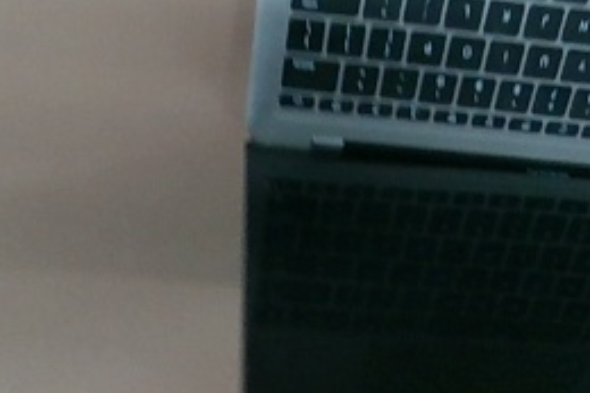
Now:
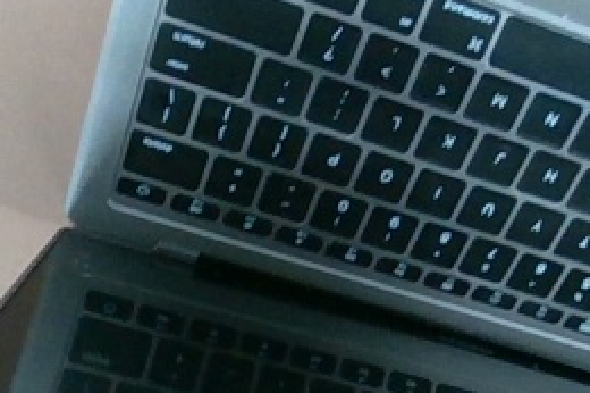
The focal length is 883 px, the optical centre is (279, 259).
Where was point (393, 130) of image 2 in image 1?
[466, 17]
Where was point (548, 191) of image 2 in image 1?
[584, 38]
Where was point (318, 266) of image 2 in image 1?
[429, 131]
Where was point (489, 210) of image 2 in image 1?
[544, 61]
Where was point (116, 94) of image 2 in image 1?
[271, 36]
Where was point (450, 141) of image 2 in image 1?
[507, 17]
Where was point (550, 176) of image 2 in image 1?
[583, 26]
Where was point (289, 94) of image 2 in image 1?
[389, 6]
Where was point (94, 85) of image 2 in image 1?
[253, 31]
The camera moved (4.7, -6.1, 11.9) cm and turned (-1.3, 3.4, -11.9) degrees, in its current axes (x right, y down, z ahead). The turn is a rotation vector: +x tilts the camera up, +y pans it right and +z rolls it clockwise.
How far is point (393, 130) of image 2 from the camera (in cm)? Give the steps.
Match in image 1: (466, 17)
Lens distortion: small
With the camera's turn undone = (466, 17) rotated by (1.3, -3.4, 11.9) degrees = (461, 37)
Disparity in y = 37 - 130 = -93 px
Pixels from centre = 37 - 259 = -222 px
Depth = (focal length * move down - pixels from centre * move ahead) / disparity = (883 * (-6.1) - (-222) * 11.9) / (-93) = (-5386.3 - (-2641.8)) / (-93) = -2744.5 / (-93) = 29.5 cm
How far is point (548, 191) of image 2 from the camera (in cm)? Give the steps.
Match in image 1: (584, 38)
Lens distortion: small
With the camera's turn undone = (584, 38) rotated by (1.3, -3.4, 11.9) degrees = (568, 83)
Disparity in y = 83 - 191 = -108 px
Pixels from centre = 83 - 259 = -176 px
Depth = (focal length * move down - pixels from centre * move ahead) / disparity = (883 * (-6.1) - (-176) * 11.9) / (-108) = (-5386.3 - (-2094.4)) / (-108) = -3291.9 / (-108) = 30.5 cm
